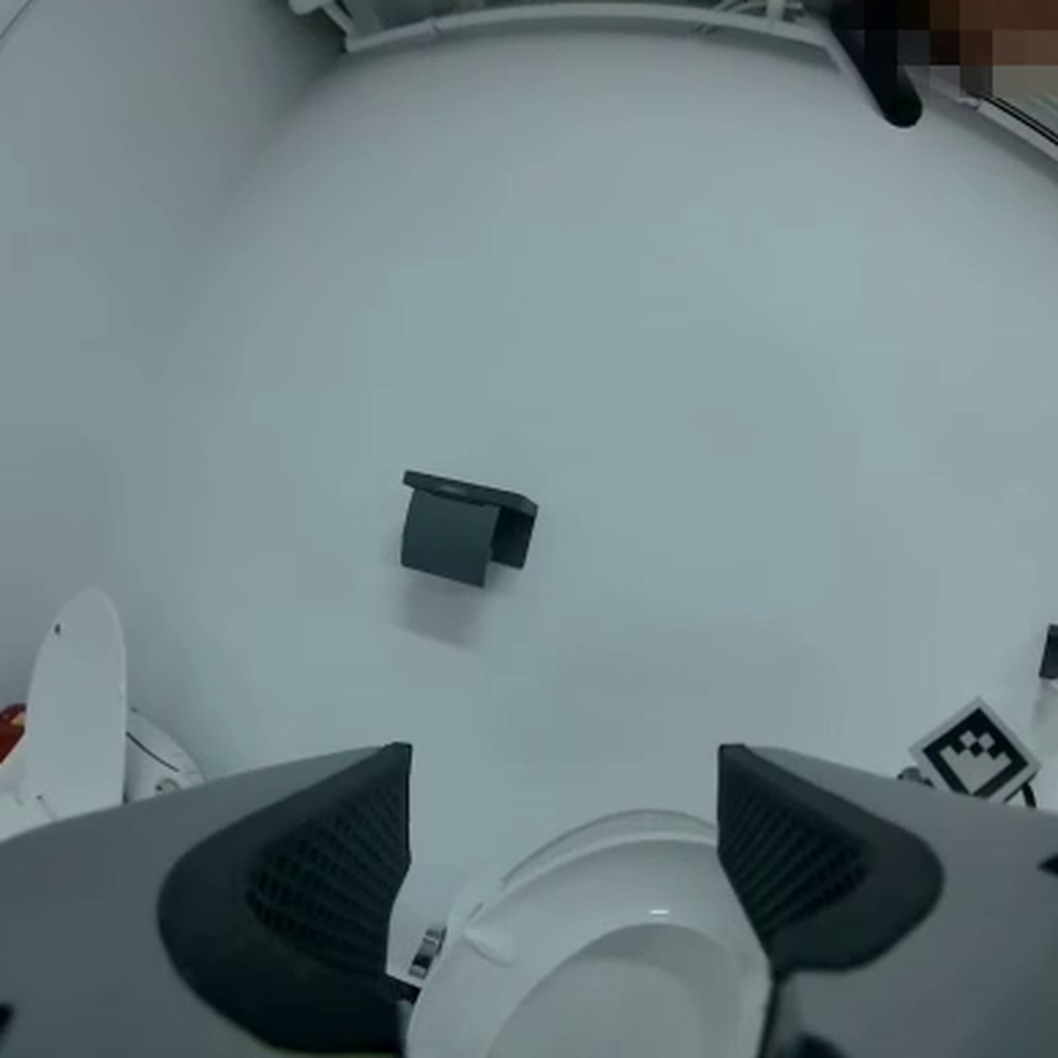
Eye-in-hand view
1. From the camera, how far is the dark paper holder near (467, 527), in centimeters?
52.0 cm
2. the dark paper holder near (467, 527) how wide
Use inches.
5.0 in
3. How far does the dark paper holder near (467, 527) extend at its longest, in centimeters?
18.1 cm
